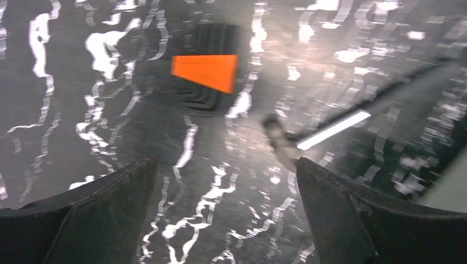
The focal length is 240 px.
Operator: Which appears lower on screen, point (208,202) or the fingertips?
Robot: In the 2D image, point (208,202) appears lower than the fingertips.
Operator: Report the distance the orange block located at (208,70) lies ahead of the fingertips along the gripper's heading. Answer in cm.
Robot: Approximately 8.4 cm.
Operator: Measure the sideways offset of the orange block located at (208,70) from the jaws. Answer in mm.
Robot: 15 mm to the left, roughly.
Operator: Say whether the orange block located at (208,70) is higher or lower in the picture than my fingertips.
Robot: The orange block located at (208,70) is higher in the picture.
